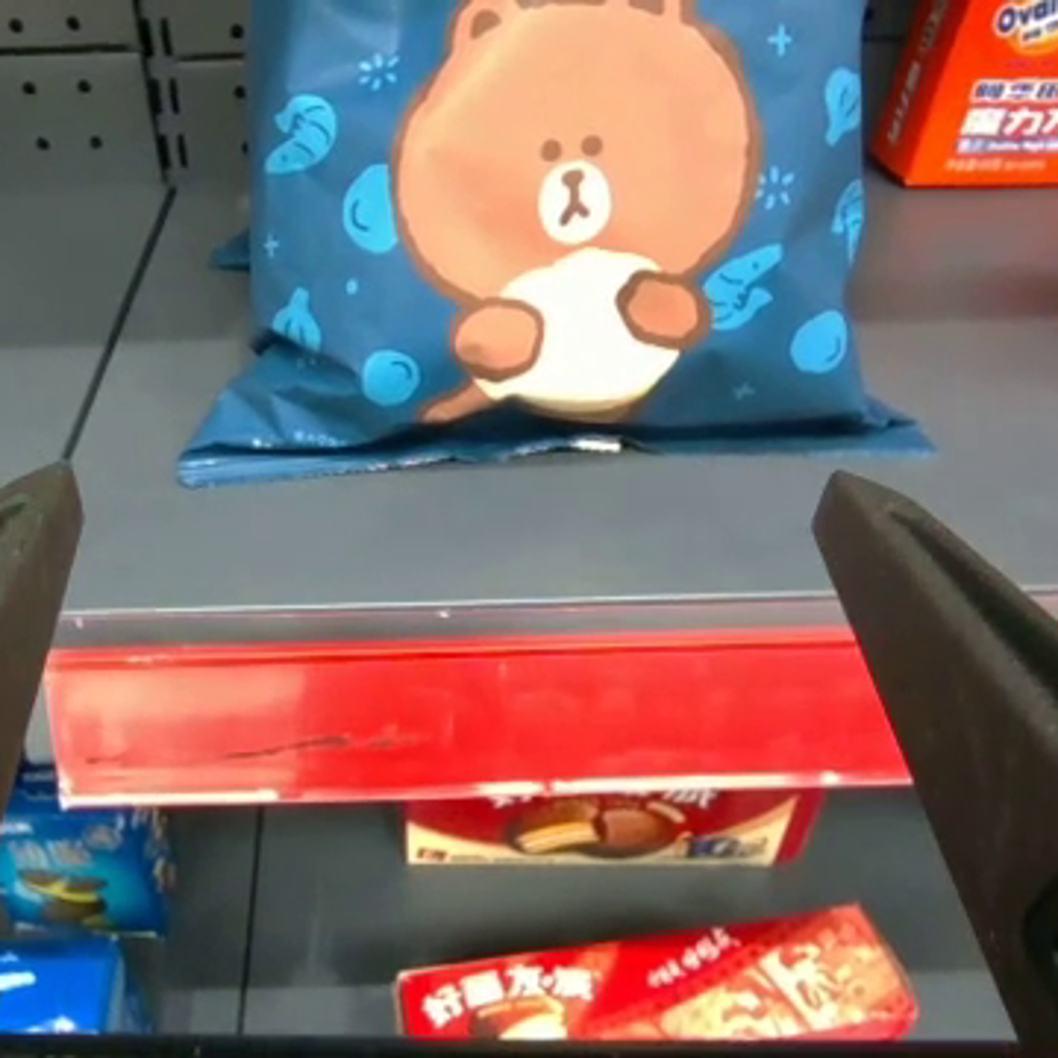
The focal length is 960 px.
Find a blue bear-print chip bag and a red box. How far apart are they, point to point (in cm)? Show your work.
Blue bear-print chip bag: at (562, 204), depth: about 26.2 cm
Red box: at (786, 980), depth: about 47.2 cm
Offset in the image plane: about 34.7 cm
Depth offset = 47.2 - 26.2 = 21.0 cm
Total distance = sqrt(offset in the image plane^2 + depth offset^2) = sqrt(34.7^2 + 21.0^2) = 40.6 cm
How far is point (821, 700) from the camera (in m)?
0.23
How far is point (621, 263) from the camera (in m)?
0.27
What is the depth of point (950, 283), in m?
0.36
